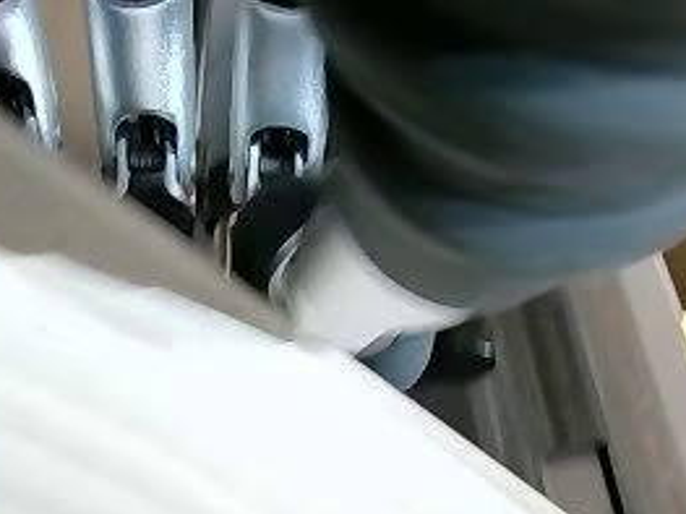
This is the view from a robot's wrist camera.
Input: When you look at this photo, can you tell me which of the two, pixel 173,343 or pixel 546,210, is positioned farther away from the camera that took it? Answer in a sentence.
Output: Of pixel 173,343 and pixel 546,210, the more remote from the camera is pixel 173,343.
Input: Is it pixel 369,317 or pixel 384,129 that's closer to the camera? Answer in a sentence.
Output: Looking at pixel 369,317 and pixel 384,129, what sits nearer the lens is pixel 384,129.
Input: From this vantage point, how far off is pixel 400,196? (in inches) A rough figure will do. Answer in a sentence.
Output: The depth of pixel 400,196 is 3 in.
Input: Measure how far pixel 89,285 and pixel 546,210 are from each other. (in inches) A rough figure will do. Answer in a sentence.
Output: Pixel 546,210 lies at a distance from pixel 89,285 of about 2 in.
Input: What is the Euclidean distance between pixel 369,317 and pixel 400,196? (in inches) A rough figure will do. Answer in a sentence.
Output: Between pixel 369,317 and pixel 400,196, the distance is 1 in.
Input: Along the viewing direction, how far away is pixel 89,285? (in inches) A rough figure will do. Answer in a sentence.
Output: Seen from the camera, pixel 89,285 lies at a depth of 4 in.
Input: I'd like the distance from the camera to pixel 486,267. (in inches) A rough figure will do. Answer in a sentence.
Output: Pixel 486,267 appears at a camera distance of 3 in.
